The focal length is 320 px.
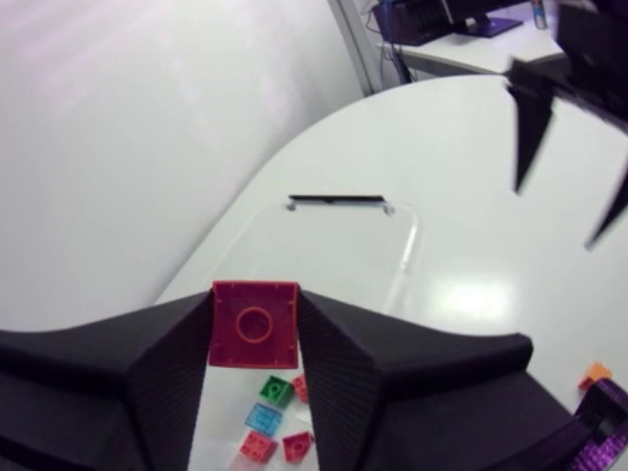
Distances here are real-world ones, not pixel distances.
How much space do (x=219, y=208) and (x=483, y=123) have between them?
647mm

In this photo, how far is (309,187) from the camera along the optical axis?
2.231ft

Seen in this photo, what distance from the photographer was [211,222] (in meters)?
0.71

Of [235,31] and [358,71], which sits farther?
[358,71]

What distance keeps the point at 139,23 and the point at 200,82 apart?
8.06 inches

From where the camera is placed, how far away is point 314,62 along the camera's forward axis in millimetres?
1056

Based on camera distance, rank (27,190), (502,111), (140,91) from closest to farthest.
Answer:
(27,190) → (140,91) → (502,111)

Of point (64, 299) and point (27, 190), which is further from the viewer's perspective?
point (64, 299)

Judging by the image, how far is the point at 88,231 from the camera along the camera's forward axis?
0.46 metres

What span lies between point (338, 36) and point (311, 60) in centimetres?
33.1

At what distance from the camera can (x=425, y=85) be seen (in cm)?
85.4

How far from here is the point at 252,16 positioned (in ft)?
2.51

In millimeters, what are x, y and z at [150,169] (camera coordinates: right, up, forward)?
(-319, 130, 562)

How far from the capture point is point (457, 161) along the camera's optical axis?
22.36 inches

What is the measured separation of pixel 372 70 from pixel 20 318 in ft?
3.55

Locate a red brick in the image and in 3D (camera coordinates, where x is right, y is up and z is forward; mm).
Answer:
(255, 323), at (-19, -30, 105)

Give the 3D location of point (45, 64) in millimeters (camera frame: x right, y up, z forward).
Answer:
(-439, 290, 340)

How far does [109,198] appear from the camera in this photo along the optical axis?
493mm
